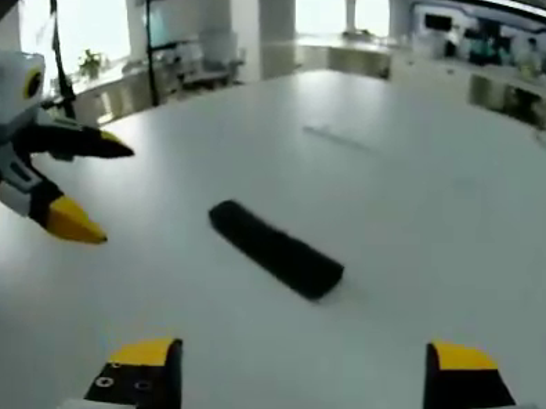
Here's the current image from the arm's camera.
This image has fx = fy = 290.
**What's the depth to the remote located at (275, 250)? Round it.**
10 inches, roughly.

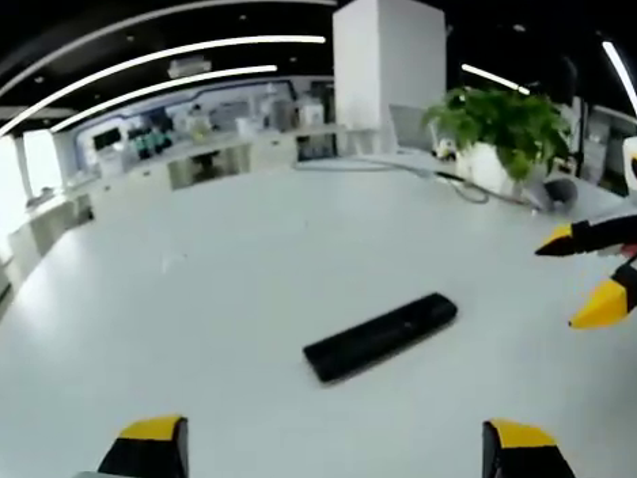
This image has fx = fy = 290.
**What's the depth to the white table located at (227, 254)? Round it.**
16 inches, roughly.

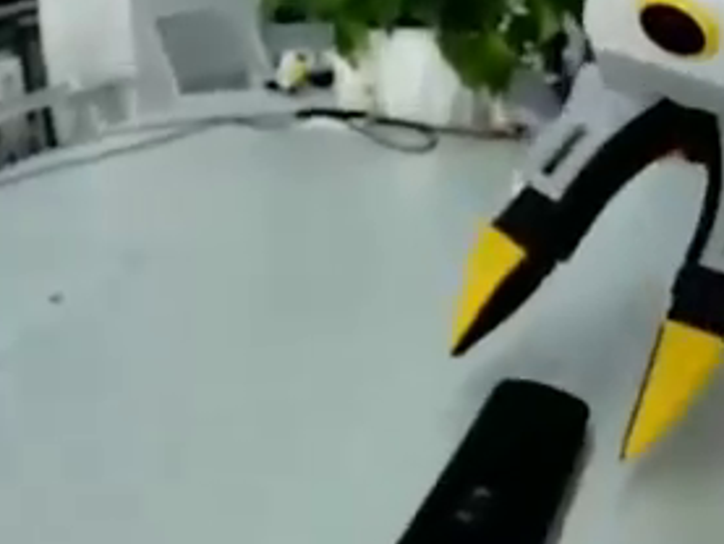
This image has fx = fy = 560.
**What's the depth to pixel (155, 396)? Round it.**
9 inches, roughly.

